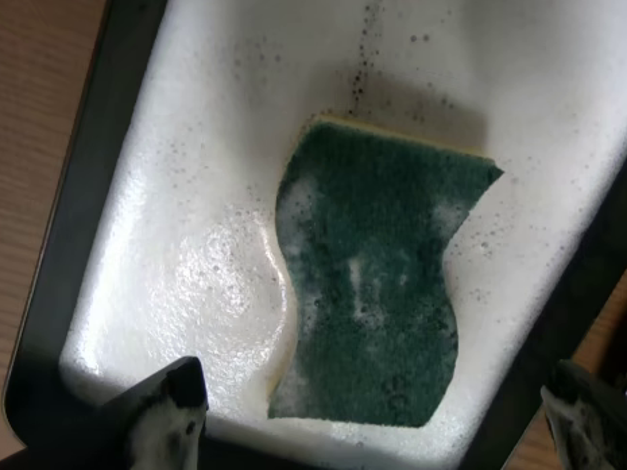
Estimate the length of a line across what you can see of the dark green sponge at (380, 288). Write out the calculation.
Real span ≈ 6.5 cm
Edges: (287, 265), (452, 306)
Span in pixels = √((452 − 287)² + (306 − 265)²) = 170 px
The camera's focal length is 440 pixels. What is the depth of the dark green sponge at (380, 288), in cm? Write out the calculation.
Distance = focal length × real span ÷ span in pixels = 440 × 6.5 ÷ 170 = 16.8 cm
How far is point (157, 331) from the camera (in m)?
0.18
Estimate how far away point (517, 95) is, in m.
0.17
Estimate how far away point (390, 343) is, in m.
0.17
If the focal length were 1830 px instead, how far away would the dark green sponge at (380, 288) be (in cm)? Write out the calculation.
Distance = focal length × real span ÷ span in pixels = 1830 × 6.5 ÷ 170 = 70.0 cm
